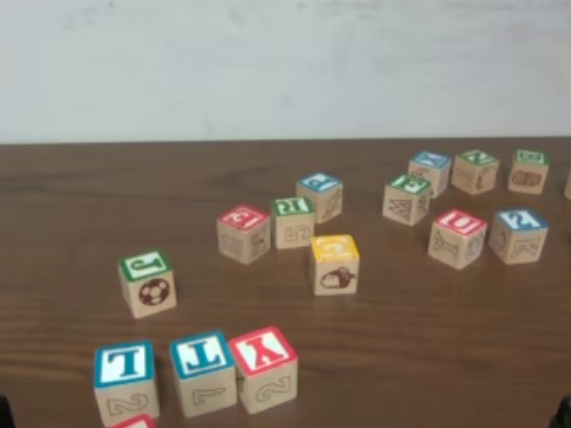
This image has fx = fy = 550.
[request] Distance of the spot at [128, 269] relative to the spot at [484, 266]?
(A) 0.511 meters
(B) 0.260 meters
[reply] B
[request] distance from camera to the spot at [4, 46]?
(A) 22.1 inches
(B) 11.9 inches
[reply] A
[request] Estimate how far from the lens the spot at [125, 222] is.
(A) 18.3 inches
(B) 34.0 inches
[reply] A
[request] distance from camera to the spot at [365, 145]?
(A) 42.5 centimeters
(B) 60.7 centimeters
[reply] B
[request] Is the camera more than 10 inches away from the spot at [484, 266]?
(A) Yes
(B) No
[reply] A
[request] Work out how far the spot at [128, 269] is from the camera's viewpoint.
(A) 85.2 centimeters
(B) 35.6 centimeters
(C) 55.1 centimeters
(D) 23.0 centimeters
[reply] B
